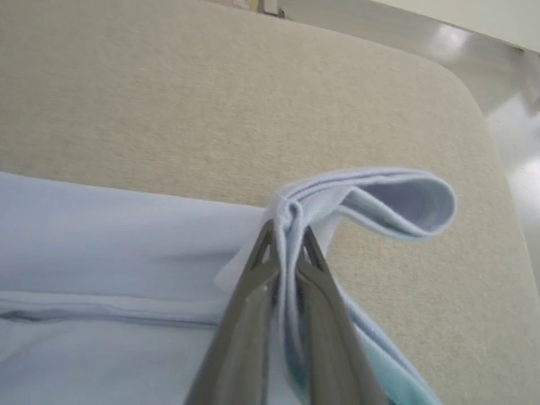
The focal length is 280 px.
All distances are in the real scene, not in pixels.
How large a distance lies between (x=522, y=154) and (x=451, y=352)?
985 mm

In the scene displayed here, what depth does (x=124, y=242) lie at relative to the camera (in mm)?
165

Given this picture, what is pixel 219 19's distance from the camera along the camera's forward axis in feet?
1.02

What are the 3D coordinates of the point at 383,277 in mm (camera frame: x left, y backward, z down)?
(-93, -226, 61)

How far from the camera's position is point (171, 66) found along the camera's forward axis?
25.9 cm

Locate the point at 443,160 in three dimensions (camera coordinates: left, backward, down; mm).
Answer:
(-187, -295, -45)

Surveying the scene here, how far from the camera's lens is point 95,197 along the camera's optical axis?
172 mm

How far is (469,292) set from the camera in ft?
0.78

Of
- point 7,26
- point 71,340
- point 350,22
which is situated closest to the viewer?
point 71,340

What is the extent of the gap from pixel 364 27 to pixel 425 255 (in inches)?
39.45

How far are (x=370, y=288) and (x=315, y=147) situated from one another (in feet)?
0.43

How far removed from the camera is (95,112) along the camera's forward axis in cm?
22.2

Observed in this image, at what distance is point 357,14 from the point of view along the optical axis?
98.0cm

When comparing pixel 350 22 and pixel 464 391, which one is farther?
pixel 350 22

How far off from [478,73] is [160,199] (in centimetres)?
129.4

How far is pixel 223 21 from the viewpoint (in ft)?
1.02

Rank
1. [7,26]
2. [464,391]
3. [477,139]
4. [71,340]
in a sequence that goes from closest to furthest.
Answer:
[71,340]
[464,391]
[7,26]
[477,139]

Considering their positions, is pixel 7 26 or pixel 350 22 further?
pixel 350 22

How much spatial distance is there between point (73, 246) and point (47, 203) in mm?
31

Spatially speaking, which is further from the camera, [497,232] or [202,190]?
[497,232]

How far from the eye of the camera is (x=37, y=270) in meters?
0.15

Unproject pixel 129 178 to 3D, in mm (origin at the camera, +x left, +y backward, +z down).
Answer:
(103, -206, -18)

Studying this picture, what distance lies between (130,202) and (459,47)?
135.1 cm
